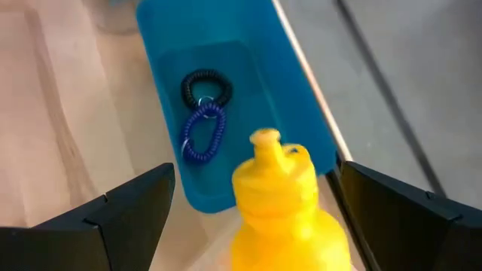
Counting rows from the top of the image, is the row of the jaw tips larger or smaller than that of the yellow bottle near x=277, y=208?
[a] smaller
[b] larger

a

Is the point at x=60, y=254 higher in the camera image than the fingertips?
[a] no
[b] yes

a

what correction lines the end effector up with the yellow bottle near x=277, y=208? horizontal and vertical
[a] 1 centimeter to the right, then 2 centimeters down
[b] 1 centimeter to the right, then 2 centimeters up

a

